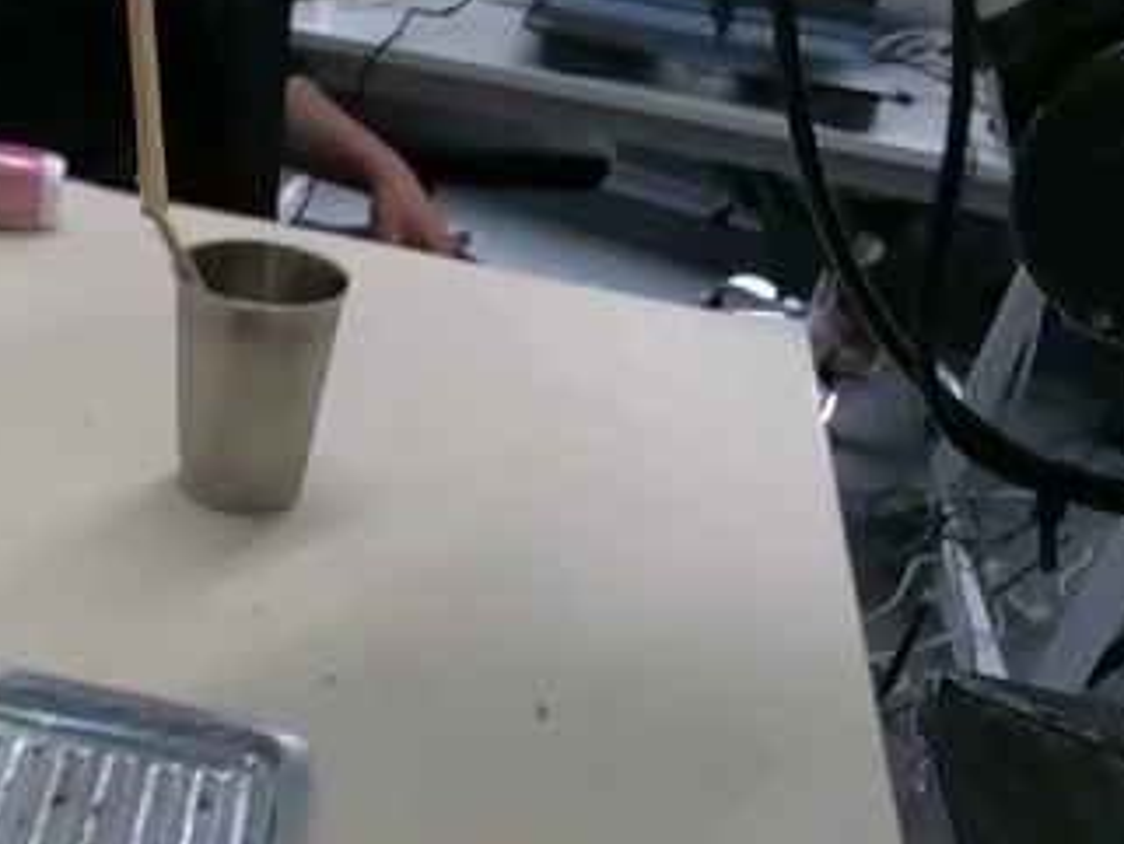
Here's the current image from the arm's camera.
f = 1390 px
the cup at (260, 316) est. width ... 49 mm
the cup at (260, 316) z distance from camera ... 456 mm
